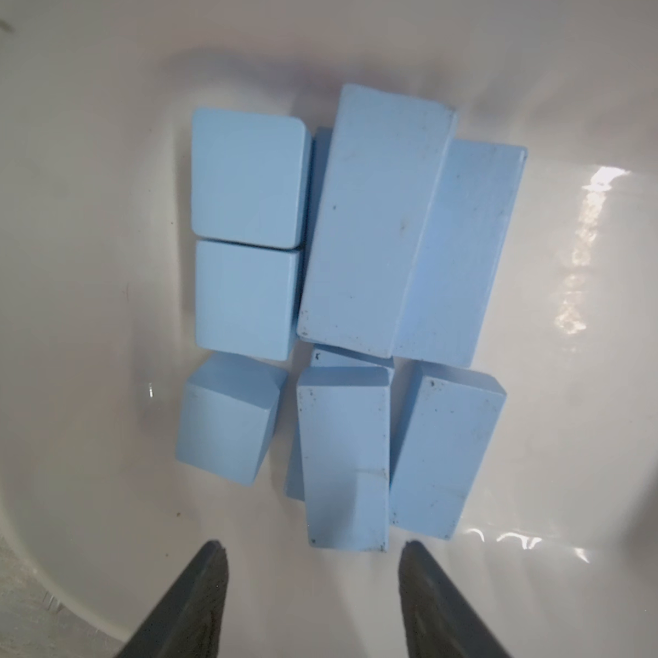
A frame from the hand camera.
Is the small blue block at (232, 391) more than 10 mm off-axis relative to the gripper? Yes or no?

yes

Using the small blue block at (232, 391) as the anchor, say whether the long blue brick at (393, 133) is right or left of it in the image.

right

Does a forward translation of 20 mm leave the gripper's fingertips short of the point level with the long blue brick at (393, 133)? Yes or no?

yes

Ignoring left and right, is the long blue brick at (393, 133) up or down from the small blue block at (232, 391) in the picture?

up

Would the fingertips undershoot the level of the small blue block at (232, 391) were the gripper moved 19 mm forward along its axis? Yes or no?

yes

